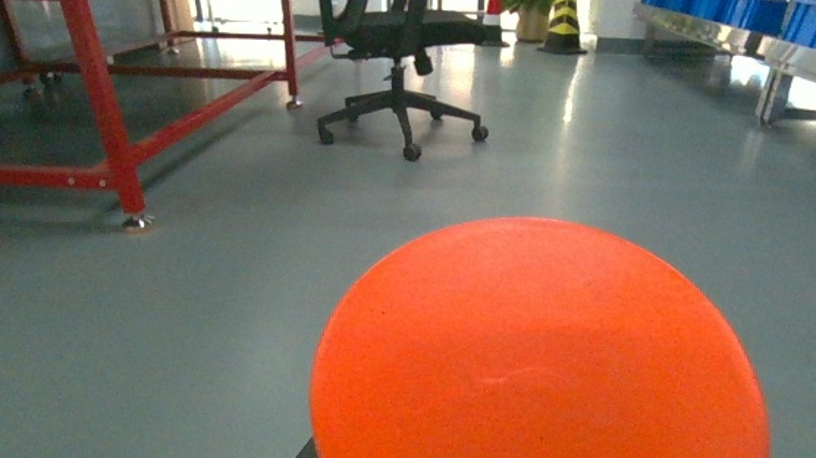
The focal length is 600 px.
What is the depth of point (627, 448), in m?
0.06
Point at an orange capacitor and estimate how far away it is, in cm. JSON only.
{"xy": [540, 419], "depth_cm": 6.1}
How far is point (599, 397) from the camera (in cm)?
6.2
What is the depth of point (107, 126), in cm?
140.7
